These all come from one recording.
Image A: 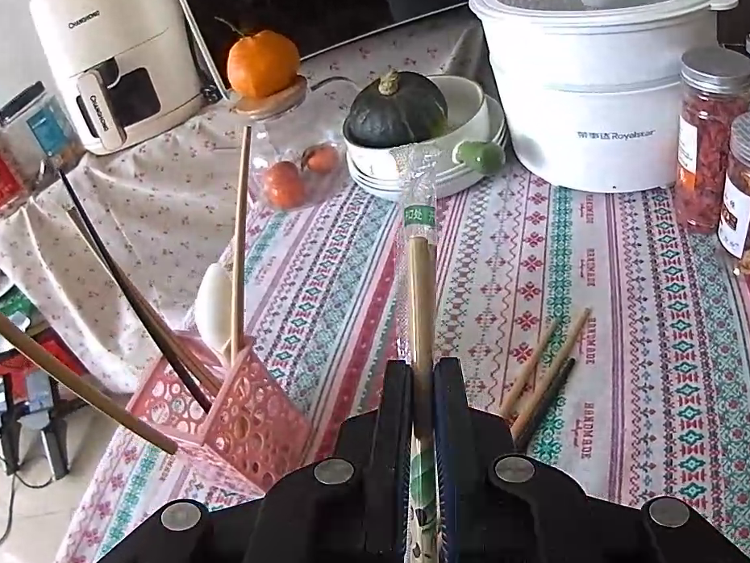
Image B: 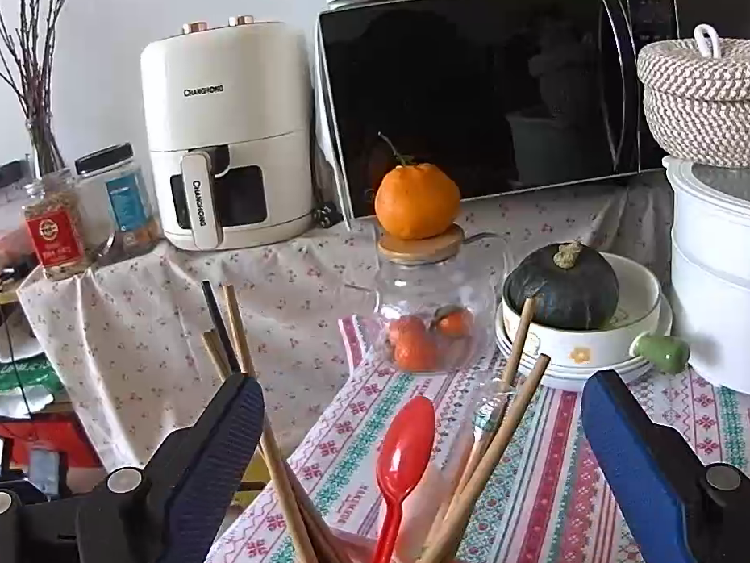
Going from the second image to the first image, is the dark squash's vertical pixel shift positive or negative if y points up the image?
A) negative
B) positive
B
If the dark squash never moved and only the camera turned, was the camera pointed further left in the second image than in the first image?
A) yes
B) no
A
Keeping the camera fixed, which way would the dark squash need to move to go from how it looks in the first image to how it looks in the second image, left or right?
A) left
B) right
B
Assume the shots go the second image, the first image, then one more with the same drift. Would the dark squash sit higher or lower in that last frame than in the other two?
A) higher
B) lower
A
